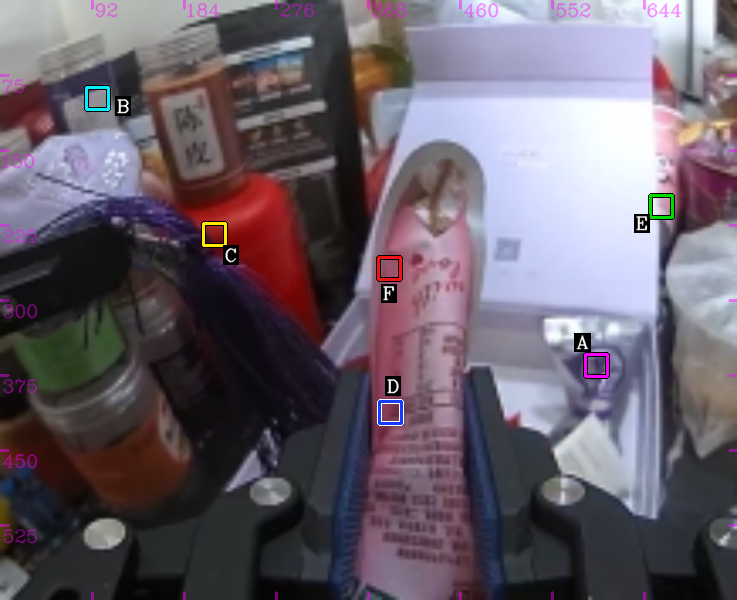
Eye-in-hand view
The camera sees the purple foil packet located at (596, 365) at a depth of 321 millimeters.
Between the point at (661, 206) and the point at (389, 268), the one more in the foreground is the point at (389, 268).
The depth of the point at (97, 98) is 356 millimeters.
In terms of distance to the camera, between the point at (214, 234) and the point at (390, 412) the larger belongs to the point at (214, 234).
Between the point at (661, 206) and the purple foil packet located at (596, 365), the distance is 228 millimeters.
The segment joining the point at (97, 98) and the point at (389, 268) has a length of 334 millimeters.
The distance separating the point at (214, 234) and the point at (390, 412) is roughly 270 millimeters.
